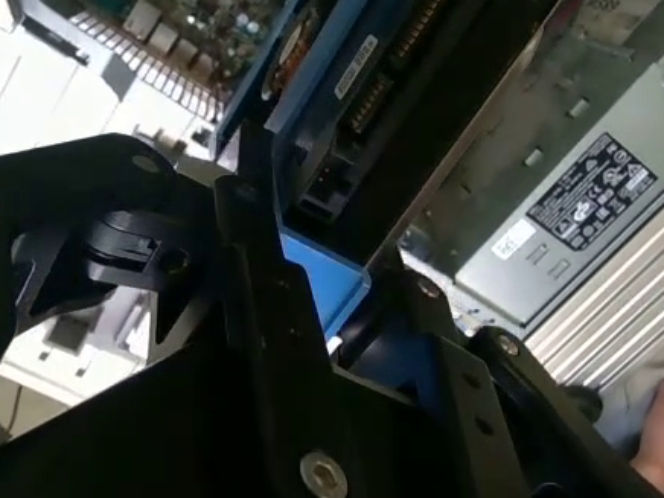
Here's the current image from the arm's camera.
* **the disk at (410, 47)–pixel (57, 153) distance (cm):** 7
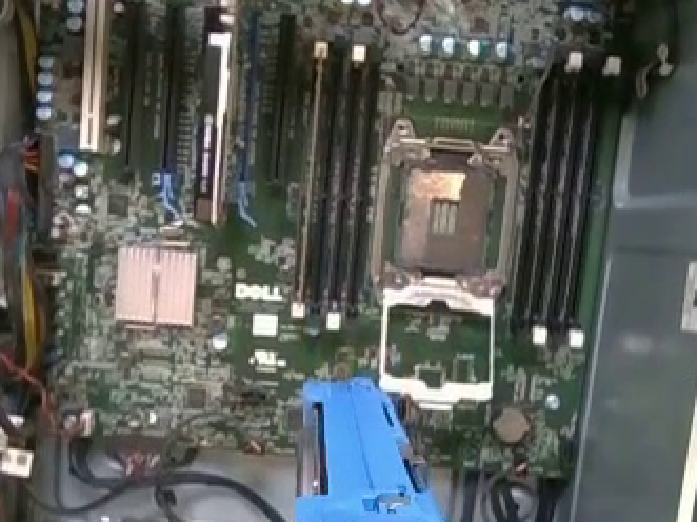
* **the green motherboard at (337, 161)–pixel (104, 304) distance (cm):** 16
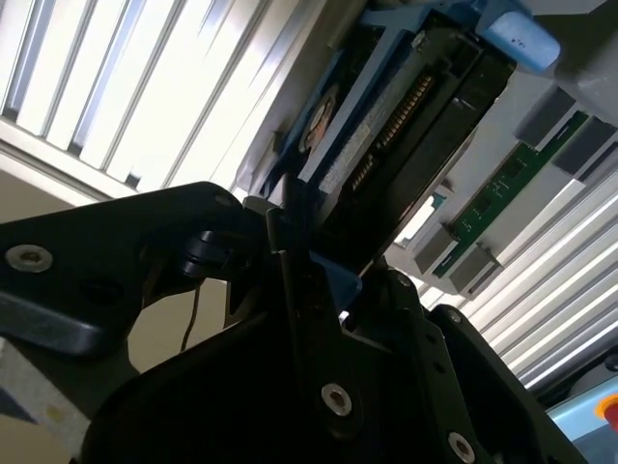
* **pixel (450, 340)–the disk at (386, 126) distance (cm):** 7
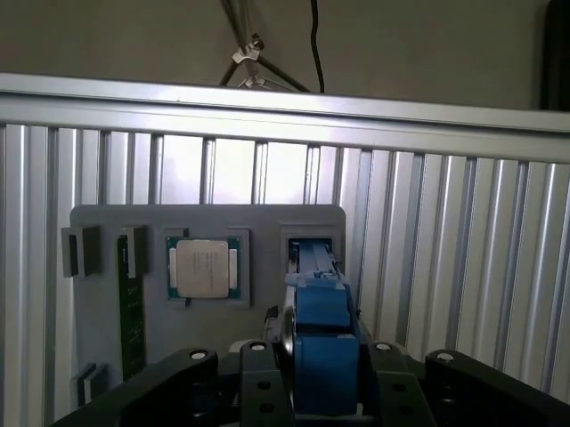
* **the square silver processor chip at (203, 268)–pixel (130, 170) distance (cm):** 10
